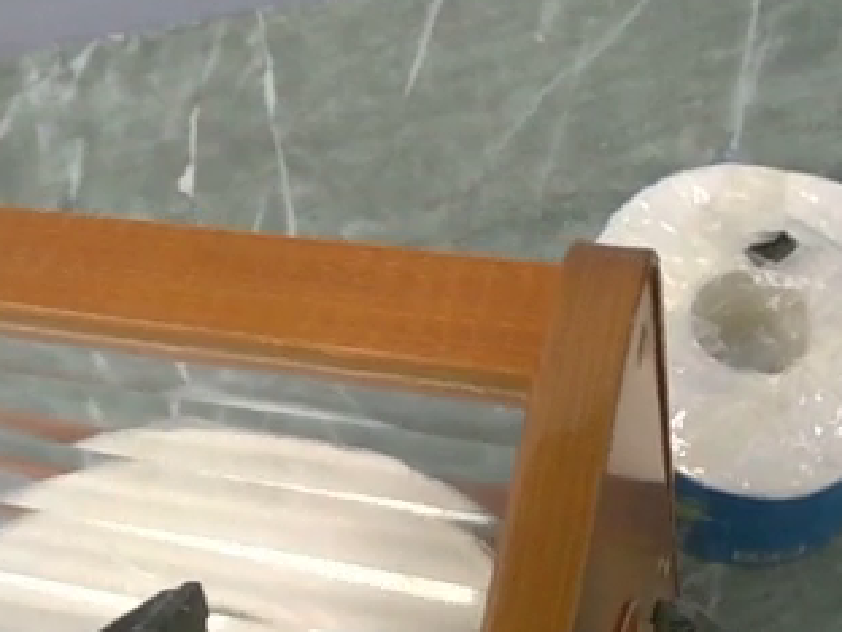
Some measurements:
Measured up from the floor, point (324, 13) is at 0.0 cm.
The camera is 43.8 cm above the floor.
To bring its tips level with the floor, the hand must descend 29.5 cm.
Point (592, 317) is 30.1 cm above the floor.
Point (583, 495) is 30.5 cm above the floor.
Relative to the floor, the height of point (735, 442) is 10.3 cm.
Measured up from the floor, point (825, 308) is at 10.6 cm.
